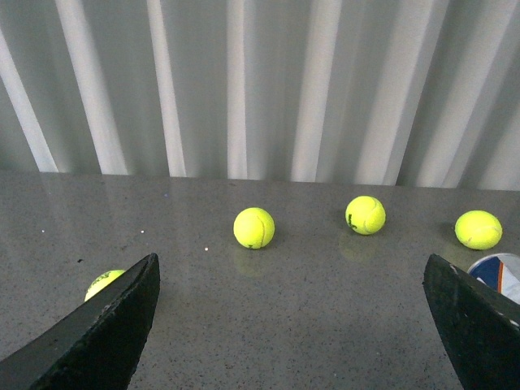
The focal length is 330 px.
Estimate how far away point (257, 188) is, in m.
0.718
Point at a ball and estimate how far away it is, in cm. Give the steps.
Pixel: (477, 227)
Edges: (478, 210), (478, 249)
Size in the image = 249 − 210 = 39 px
True size ≈ 6.6 cm
Distance from the camera = focal length × true size ÷ size in the image = 330 × 6.6 ÷ 39 = 55.8 cm
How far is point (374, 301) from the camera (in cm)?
45.4
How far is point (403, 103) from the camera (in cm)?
64.8
